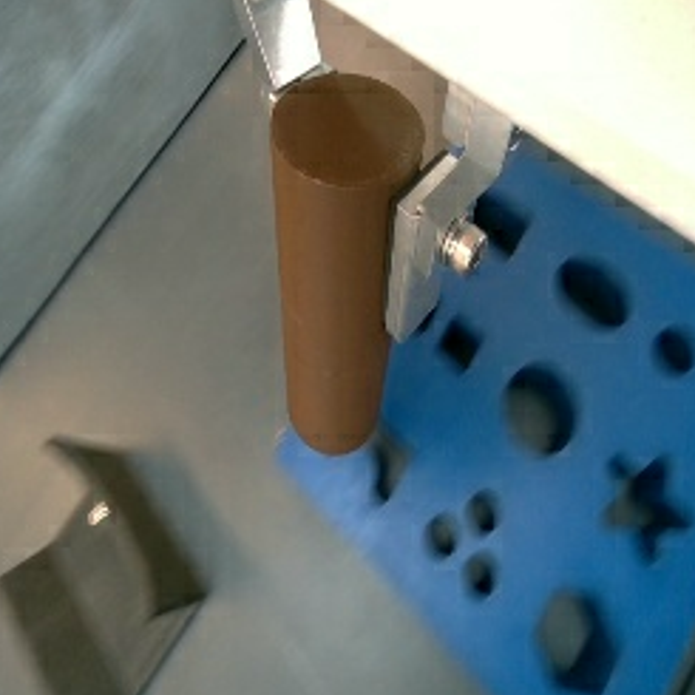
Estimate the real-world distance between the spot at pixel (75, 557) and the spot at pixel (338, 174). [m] 0.359
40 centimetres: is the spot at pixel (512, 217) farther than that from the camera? No.
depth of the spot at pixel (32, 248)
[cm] 39.3
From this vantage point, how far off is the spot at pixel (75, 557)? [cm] 34.7
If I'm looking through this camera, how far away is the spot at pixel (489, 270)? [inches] 11.6
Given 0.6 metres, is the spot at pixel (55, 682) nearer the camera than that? Yes.
